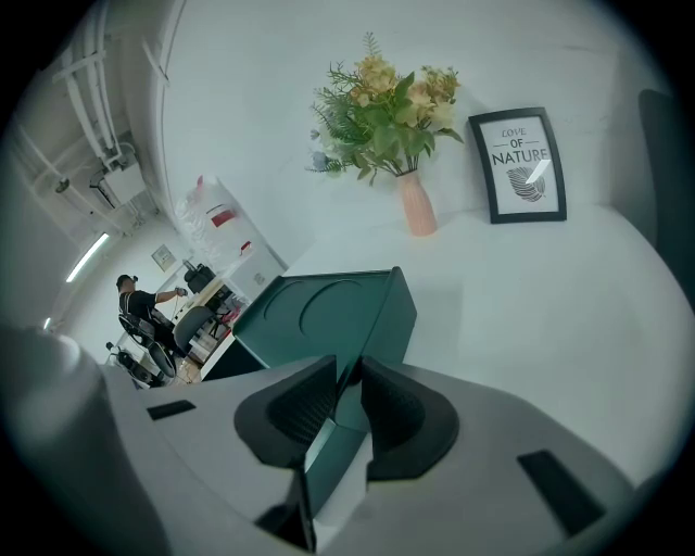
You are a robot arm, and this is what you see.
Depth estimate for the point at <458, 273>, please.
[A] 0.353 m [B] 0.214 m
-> B
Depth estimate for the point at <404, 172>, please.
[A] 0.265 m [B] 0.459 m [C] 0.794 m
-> A
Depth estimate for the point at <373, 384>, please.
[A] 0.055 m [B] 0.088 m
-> B
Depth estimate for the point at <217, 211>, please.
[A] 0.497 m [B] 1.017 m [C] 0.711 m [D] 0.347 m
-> C
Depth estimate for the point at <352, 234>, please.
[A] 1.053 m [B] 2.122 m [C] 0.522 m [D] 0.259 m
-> C
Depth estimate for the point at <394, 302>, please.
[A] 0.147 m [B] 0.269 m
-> A
